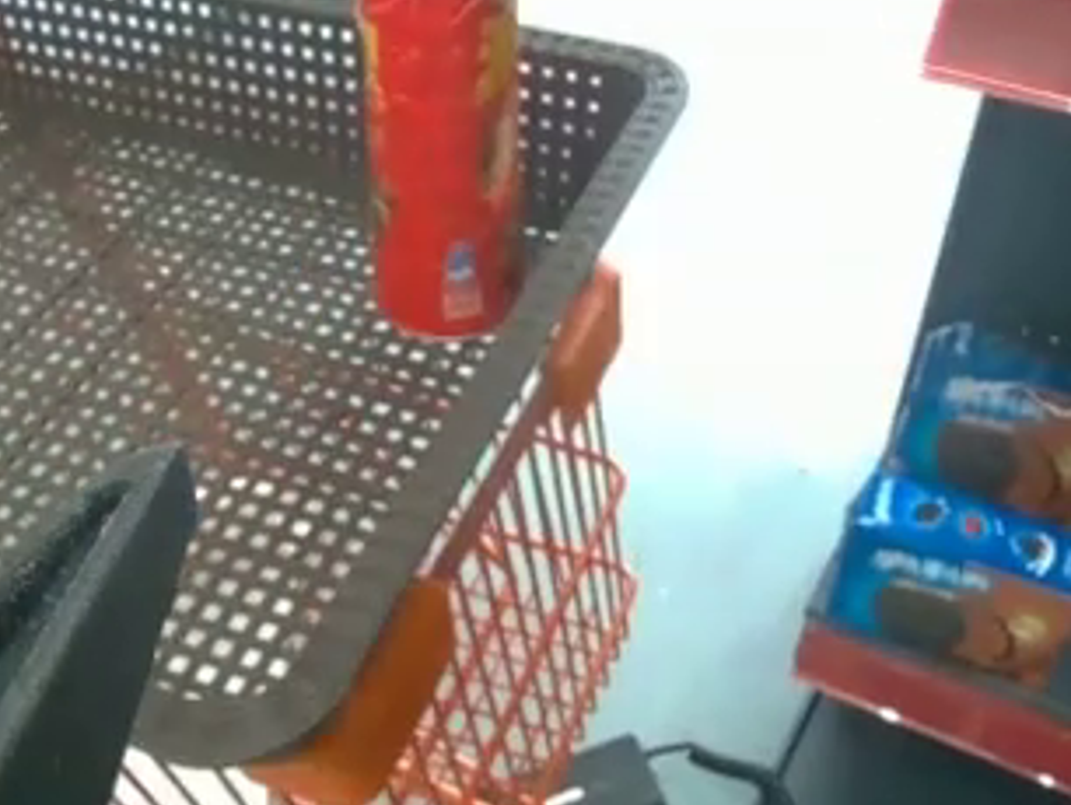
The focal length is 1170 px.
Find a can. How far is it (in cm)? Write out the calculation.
Pixel: (470, 236)
Edges: (368, 126), (515, 124)
Size in the image = √((515 - 368)² + (126 - 124)²) = 147 px
True size ≈ 5.1 cm
Depth = focal length · true size / size in the image = 1170 · 5.1 / 147 = 40.6 cm
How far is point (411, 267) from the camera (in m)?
0.443
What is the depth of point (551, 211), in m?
0.508
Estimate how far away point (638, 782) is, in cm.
109.6
